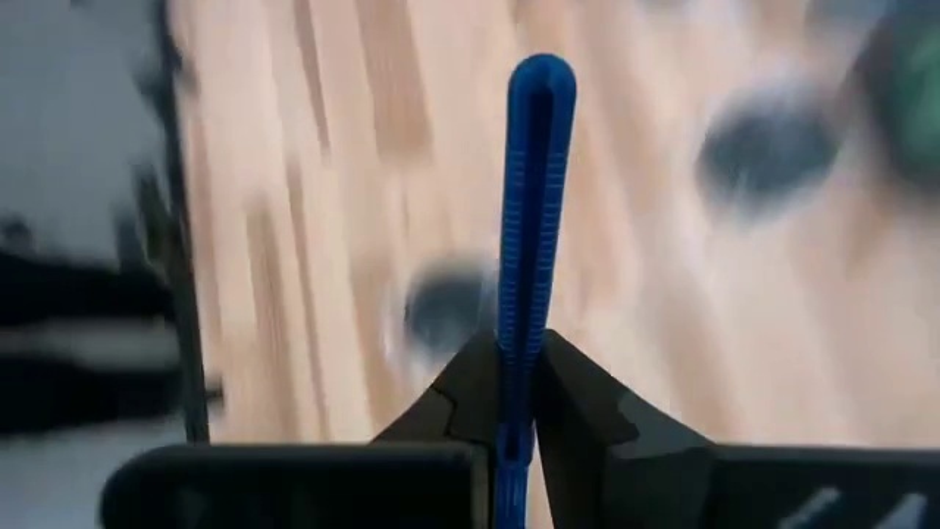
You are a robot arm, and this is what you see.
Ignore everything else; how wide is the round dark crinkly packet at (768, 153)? Approx. 10.2 cm.
